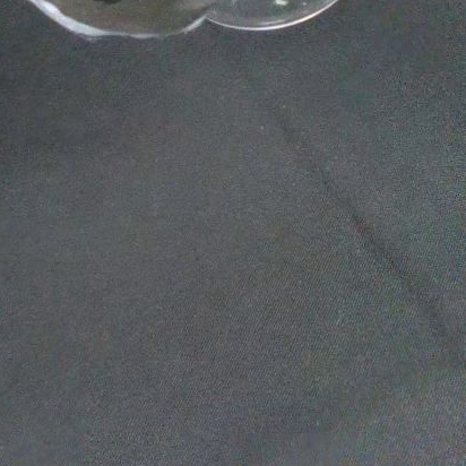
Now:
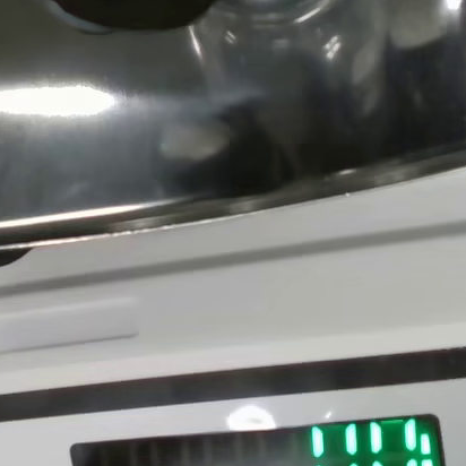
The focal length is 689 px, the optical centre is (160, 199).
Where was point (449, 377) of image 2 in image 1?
out of view
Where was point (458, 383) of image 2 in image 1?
out of view
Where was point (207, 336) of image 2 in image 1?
out of view
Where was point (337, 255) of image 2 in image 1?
out of view
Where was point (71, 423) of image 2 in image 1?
out of view
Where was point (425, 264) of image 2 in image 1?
out of view
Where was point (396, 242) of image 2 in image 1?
out of view
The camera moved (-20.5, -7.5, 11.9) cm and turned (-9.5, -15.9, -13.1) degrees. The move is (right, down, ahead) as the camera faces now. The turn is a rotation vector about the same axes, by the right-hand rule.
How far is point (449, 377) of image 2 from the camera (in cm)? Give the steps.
Match in image 1: out of view, so can't triangulate
Depth by eye ~ 13.5 cm
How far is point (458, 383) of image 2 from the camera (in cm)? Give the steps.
Match in image 1: out of view, so can't triangulate
Depth by eye ~ 13.5 cm
